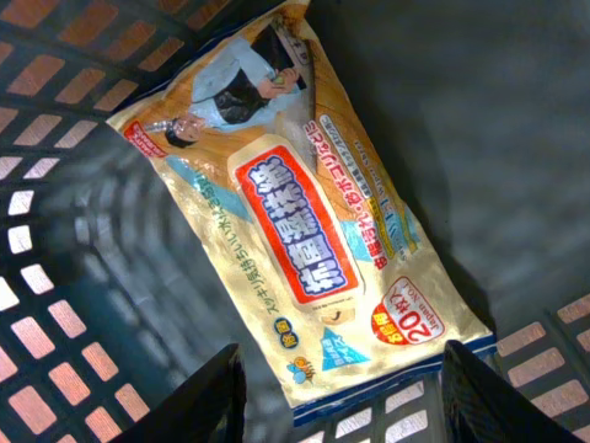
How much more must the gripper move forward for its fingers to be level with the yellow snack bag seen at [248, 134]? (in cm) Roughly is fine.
About 13 centimeters.
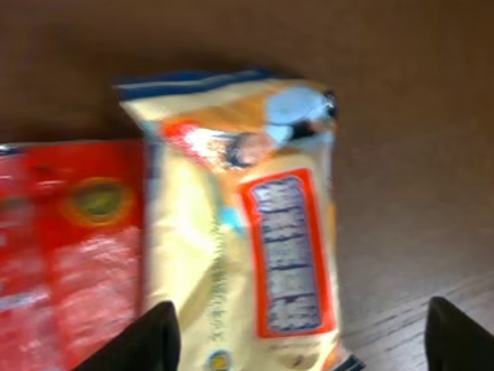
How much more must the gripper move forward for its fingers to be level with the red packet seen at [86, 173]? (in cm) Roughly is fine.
About 12 centimeters.
